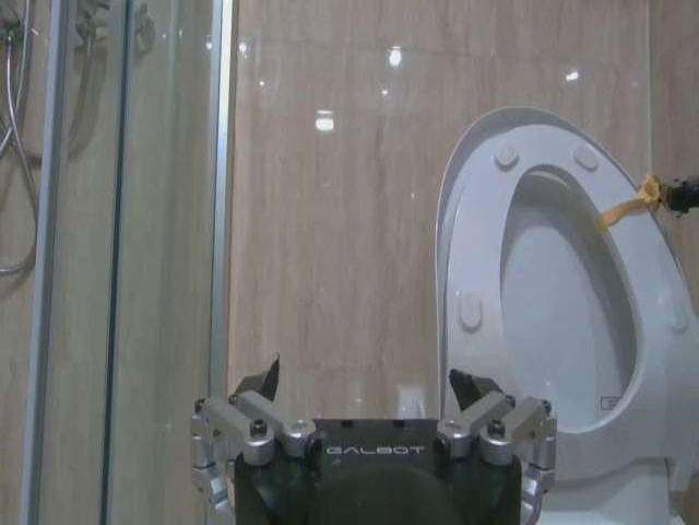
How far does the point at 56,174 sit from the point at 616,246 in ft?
2.321

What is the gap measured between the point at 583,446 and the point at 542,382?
121 millimetres

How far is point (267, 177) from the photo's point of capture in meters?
0.792

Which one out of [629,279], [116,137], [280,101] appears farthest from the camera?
[280,101]

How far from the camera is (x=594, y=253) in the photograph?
1.822 feet

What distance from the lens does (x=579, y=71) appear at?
843mm

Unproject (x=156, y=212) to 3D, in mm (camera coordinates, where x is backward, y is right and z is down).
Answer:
(-500, -271, -56)

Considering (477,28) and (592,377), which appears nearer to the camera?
(592,377)

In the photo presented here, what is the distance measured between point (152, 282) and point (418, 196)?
0.549 m

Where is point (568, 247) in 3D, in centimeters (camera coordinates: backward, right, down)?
(-57.9, 36.3, -2.3)

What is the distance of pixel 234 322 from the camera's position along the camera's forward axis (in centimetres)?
73.9

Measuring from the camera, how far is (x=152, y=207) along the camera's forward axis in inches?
19.13

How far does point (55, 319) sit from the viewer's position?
1.076 feet

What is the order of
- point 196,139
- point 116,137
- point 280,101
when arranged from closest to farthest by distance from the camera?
point 116,137
point 196,139
point 280,101

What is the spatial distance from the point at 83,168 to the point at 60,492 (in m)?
0.235

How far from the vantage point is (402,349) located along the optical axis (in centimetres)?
75.3

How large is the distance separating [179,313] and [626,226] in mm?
733

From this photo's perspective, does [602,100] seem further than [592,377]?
Yes

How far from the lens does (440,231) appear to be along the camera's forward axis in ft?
1.750

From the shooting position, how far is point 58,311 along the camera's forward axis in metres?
0.331

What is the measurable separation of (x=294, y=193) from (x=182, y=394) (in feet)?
1.235

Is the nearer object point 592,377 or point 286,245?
point 592,377

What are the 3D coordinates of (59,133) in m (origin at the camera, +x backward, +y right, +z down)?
(-0.338, -0.275, -0.094)
